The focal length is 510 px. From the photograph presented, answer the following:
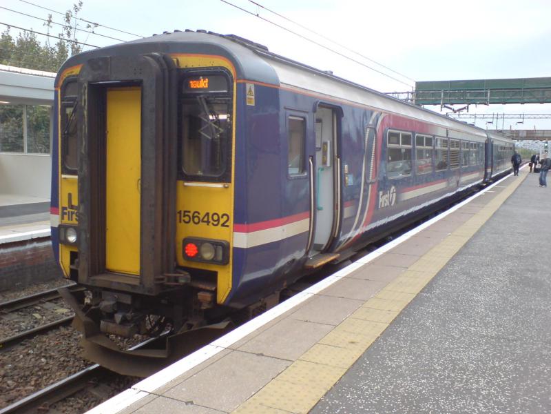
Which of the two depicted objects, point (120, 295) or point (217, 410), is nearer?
point (217, 410)

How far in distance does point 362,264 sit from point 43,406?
4.23 metres

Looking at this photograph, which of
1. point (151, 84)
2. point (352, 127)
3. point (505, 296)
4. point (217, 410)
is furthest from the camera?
point (352, 127)

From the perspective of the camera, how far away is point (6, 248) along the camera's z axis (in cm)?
830

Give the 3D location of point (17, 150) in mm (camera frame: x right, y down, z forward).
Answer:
(-8284, -1803, 16453)

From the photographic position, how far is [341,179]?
684 centimetres

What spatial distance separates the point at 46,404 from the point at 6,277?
4217 mm

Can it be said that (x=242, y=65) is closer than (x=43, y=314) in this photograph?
Yes

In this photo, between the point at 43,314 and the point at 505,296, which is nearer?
the point at 505,296

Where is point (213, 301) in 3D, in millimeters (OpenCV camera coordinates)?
(-581, 882, 4773)

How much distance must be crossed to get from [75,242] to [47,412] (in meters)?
1.62

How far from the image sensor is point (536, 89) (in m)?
39.3

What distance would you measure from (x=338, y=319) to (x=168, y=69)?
2.83 metres

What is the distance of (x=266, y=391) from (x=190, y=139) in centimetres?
249

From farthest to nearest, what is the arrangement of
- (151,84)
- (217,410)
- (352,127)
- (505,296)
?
(352,127) → (505,296) → (151,84) → (217,410)

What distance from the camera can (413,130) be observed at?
10.8 meters

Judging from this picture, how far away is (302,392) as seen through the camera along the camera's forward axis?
136 inches

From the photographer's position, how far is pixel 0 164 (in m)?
16.7

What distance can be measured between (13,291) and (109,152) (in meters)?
4.78

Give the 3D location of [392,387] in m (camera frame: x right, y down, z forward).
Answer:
(0.82, 1.26, 3.59)

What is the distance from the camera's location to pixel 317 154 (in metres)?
6.61

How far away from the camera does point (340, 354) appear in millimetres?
4090

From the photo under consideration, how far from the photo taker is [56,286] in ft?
29.6
